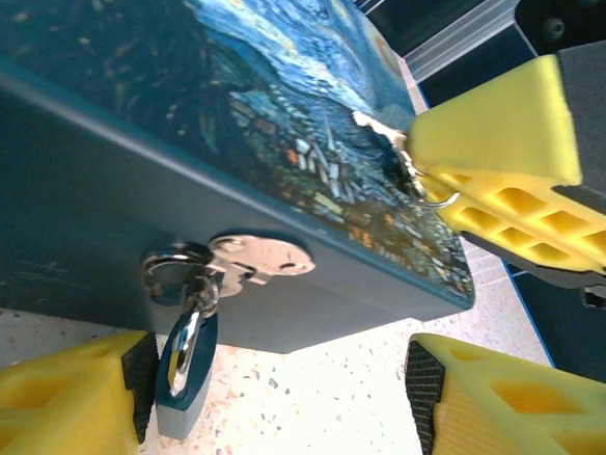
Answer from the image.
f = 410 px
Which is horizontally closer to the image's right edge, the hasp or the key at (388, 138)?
the key
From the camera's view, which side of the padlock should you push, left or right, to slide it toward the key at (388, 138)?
left
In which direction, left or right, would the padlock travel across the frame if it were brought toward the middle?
right
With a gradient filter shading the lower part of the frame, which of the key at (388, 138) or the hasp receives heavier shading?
the hasp
